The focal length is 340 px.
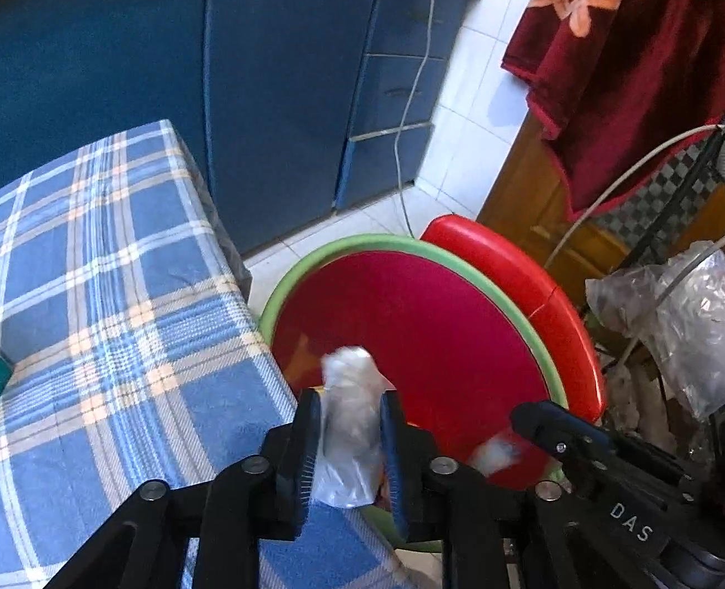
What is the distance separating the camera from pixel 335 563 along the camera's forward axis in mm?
98

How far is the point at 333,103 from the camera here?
703mm

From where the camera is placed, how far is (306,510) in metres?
0.071

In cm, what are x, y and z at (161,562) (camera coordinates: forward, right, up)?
(4.2, -3.8, -5.1)

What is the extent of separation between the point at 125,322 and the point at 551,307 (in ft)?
1.158

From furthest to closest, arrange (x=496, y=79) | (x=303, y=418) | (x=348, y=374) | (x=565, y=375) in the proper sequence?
1. (x=496, y=79)
2. (x=565, y=375)
3. (x=348, y=374)
4. (x=303, y=418)

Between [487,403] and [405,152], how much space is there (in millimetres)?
928

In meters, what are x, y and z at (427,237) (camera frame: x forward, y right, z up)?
(0.384, 0.074, 0.065)

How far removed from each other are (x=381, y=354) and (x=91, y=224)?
321 millimetres

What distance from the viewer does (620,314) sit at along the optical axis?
1.104ft

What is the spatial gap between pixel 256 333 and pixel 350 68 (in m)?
0.728

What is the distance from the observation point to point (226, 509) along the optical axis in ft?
0.189

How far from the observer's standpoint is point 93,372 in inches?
4.73

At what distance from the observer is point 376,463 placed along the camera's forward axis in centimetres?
11.3

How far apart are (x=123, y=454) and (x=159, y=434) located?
0.065 feet

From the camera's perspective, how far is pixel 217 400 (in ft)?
0.421

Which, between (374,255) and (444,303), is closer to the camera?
(374,255)

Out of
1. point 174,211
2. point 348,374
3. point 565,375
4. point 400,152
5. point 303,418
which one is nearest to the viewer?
point 303,418

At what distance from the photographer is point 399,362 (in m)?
0.394

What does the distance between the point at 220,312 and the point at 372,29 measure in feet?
2.473

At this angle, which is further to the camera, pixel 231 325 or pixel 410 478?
pixel 231 325

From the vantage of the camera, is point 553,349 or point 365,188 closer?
point 553,349

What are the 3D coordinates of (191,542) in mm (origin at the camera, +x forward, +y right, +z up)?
(92, -64, -92)
